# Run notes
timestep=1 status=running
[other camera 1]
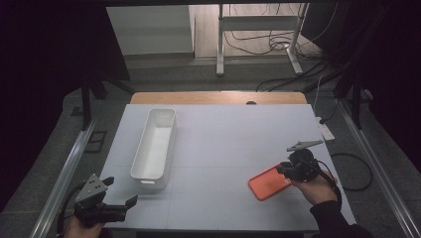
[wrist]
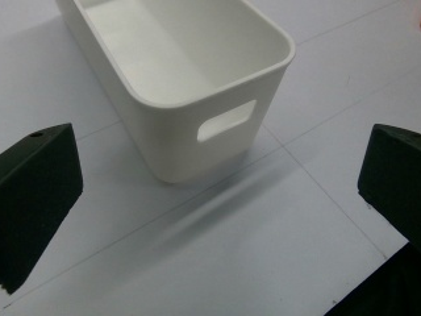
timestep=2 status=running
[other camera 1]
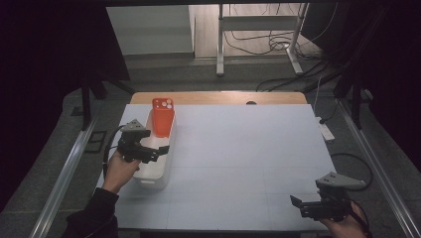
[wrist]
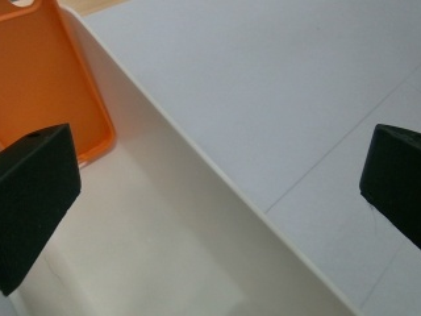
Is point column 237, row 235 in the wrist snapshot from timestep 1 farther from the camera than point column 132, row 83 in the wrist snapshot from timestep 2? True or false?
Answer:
true
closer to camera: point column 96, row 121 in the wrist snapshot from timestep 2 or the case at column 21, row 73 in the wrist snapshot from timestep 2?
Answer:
case at column 21, row 73 in the wrist snapshot from timestep 2
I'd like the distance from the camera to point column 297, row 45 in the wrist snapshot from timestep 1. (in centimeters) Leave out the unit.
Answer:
31.1
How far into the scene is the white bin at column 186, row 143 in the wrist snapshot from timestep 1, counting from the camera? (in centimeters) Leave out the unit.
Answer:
16.4
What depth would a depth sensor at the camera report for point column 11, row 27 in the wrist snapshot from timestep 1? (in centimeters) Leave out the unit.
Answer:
29.9
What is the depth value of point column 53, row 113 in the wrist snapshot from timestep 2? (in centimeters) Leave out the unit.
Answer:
19.9
